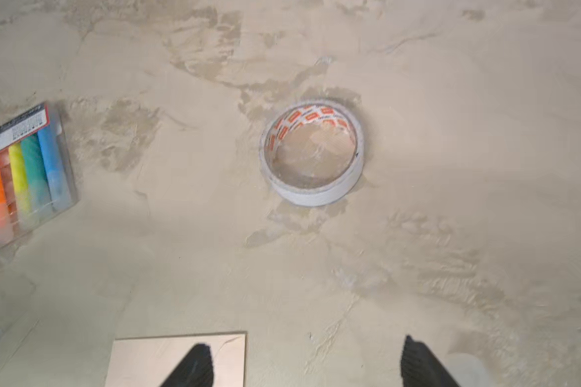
1. The envelope at pixel (142, 372) is the target. Which way does the tape roll at pixel (312, 151) have to move in the image to reach it, right or left?
left
2. What vertical direction in the picture is the tape roll at pixel (312, 151) from the envelope at pixel (142, 372), up or down?
up
